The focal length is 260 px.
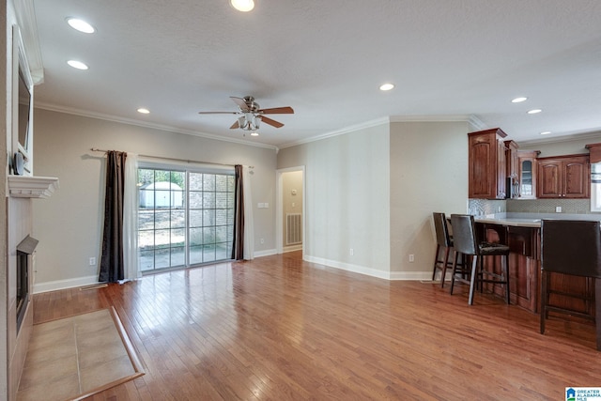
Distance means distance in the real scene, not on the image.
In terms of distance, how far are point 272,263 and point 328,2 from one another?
15.8ft

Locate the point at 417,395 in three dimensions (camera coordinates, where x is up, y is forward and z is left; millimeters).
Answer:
(-1339, 1802, -802)

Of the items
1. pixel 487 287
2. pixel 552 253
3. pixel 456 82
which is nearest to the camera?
pixel 552 253

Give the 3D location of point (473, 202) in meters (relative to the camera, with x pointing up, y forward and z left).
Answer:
(-0.03, 4.78, -3.15)

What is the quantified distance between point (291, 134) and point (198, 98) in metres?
2.34

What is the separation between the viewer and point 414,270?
4.49 m

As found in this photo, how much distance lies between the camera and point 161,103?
3.86 metres

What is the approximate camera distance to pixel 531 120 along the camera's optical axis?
186 inches

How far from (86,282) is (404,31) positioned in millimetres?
5488

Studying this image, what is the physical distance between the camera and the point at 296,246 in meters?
7.36

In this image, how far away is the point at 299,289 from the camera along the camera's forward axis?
157 inches

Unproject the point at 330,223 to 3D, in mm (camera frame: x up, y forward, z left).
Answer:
(-498, 5570, -627)

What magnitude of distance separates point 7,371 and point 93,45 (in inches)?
102

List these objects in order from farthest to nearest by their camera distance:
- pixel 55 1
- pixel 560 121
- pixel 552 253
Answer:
1. pixel 560 121
2. pixel 552 253
3. pixel 55 1

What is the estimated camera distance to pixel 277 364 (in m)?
2.15

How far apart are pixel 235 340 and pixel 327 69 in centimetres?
294

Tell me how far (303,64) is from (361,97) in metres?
1.19

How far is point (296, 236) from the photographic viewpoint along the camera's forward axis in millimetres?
7402

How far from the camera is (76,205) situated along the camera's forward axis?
4.16m

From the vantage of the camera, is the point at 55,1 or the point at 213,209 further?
the point at 213,209

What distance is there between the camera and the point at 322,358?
224 cm

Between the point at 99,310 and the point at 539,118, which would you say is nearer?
the point at 99,310

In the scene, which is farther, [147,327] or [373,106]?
[373,106]
